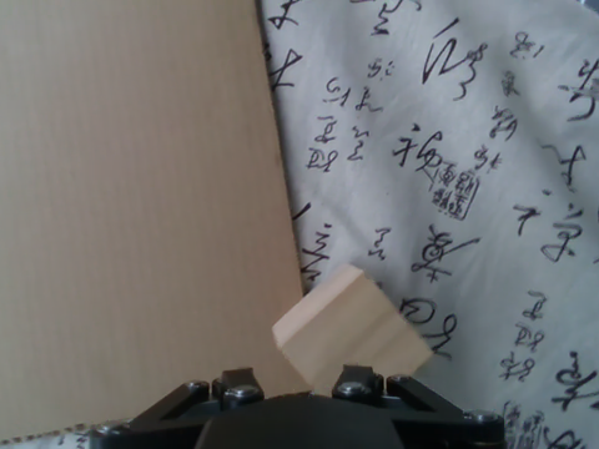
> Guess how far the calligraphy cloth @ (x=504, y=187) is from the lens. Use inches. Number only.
13.8
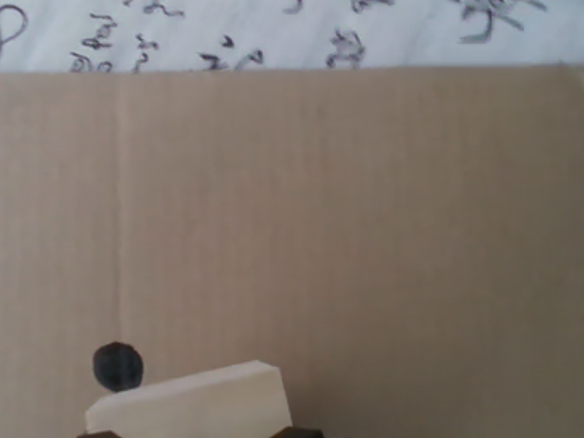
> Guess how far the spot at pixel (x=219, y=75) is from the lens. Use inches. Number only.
13.1
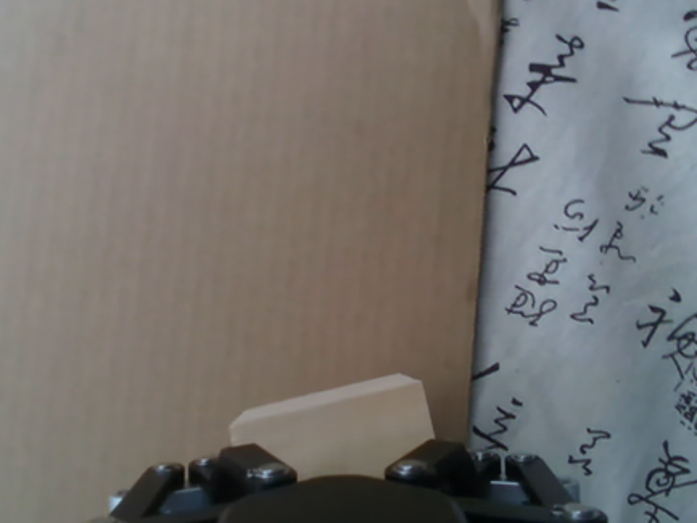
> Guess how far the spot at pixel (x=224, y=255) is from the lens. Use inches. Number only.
12.3
